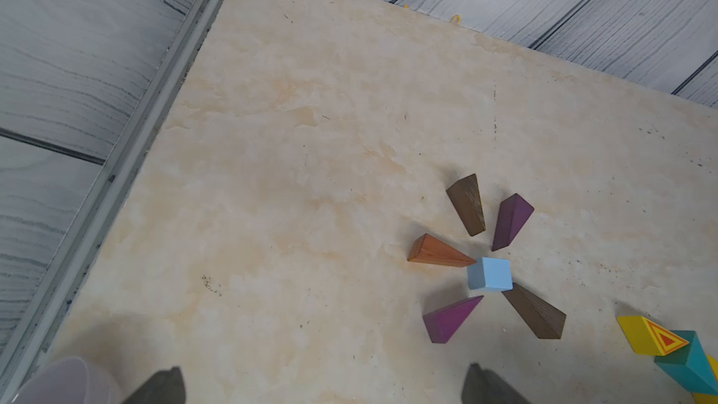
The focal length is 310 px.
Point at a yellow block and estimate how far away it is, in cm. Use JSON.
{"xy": [642, 335], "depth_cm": 33.0}
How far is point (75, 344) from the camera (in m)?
0.29
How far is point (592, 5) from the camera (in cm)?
43.6
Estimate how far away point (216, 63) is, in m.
0.40
